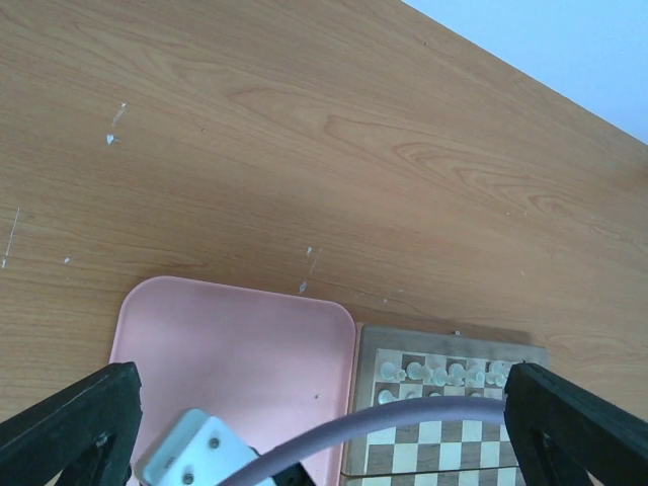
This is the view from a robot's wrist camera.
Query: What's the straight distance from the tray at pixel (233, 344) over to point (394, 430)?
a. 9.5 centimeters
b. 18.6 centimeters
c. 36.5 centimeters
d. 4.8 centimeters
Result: b
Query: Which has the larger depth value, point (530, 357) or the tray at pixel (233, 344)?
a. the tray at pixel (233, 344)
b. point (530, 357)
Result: b
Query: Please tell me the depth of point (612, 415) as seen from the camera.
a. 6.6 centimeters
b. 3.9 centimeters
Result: a
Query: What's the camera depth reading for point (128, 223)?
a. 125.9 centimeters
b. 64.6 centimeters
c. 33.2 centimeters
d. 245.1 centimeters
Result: c
